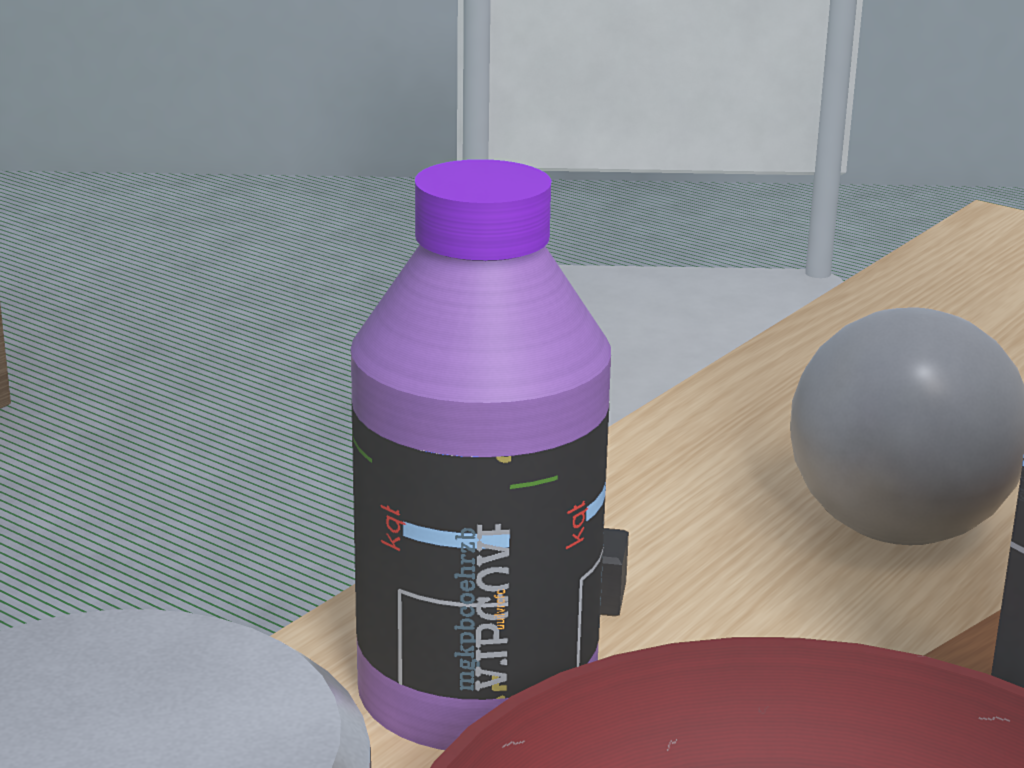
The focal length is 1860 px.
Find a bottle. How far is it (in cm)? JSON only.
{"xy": [476, 460], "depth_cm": 40.3}
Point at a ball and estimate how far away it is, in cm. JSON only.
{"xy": [909, 426], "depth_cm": 49.0}
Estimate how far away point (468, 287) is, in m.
0.401
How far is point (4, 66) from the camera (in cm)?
368.0
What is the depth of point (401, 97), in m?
3.708
